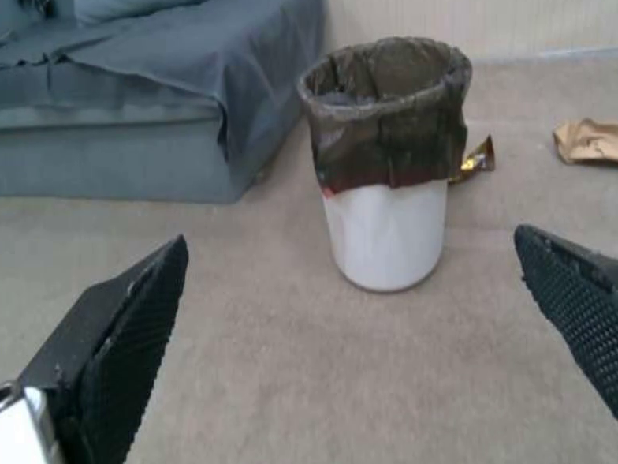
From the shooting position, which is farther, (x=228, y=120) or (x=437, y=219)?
(x=228, y=120)

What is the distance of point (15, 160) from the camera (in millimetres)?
1185

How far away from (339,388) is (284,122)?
2.350 ft

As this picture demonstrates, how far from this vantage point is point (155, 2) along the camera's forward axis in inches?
50.11

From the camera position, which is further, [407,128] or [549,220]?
[549,220]

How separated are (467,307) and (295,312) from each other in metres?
0.29

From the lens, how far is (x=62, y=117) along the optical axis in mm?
1013

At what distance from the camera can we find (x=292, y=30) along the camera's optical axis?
111.5 cm

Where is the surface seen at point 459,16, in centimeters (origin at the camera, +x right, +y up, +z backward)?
(54.9, 59.1, -137.2)

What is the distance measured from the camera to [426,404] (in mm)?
522

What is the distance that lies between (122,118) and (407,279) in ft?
2.44

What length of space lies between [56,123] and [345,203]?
2.856 feet

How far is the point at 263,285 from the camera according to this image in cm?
74.8

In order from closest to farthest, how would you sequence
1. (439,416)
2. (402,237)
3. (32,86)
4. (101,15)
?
(439,416) < (402,237) < (32,86) < (101,15)

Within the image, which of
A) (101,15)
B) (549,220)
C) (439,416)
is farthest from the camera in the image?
(101,15)

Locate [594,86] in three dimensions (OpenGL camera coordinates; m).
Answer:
(0.863, 0.329, -1.119)

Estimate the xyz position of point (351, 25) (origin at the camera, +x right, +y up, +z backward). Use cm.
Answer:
(17.0, 60.9, -149.4)

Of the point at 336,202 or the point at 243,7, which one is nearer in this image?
the point at 336,202

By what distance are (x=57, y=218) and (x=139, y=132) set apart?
0.33 m

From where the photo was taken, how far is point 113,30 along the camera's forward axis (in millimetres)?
1104

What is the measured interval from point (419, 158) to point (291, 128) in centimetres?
72.2

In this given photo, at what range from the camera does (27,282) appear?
87.5 centimetres

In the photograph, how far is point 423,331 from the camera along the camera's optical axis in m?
0.61
